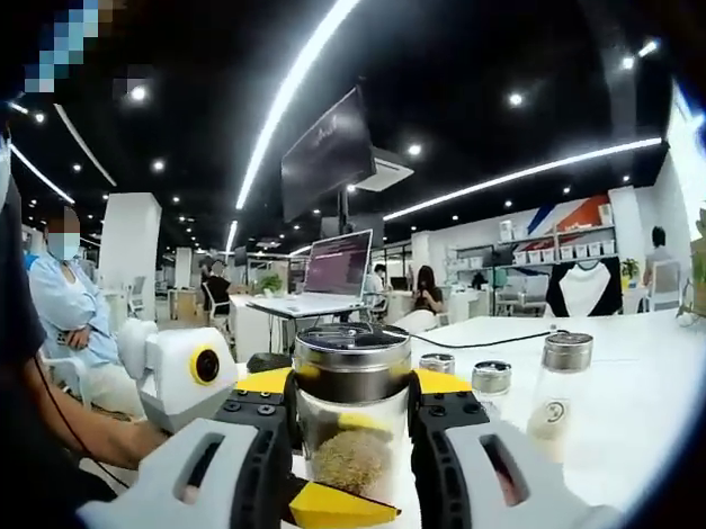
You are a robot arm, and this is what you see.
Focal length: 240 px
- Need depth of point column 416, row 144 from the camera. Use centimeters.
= 260.5
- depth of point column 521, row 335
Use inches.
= 23.1
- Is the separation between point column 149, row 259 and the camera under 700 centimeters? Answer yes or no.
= Yes.
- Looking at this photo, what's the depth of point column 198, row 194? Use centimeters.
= 389.4
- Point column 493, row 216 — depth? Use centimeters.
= 478.6
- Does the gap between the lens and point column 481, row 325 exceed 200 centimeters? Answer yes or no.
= No.
